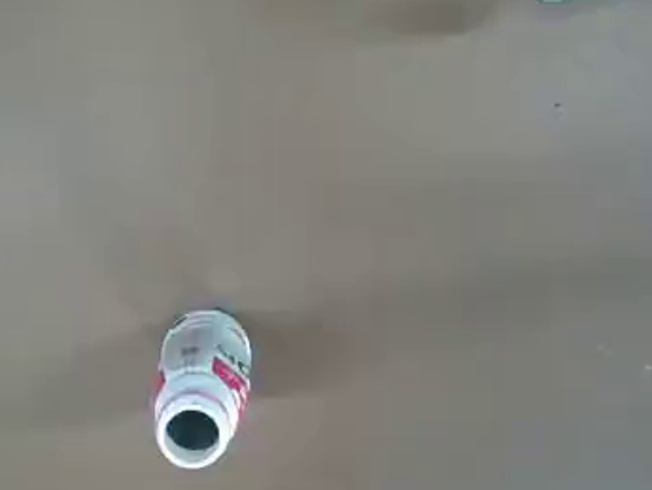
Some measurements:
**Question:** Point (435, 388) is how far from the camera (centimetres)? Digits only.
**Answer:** 59.6

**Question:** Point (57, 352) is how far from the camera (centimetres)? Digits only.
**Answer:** 55.4

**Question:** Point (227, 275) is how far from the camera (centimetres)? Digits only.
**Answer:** 56.6

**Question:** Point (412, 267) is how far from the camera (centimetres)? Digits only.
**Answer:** 58.4

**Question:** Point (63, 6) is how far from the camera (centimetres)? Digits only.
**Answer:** 53.1

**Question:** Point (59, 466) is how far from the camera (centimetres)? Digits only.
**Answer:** 56.2

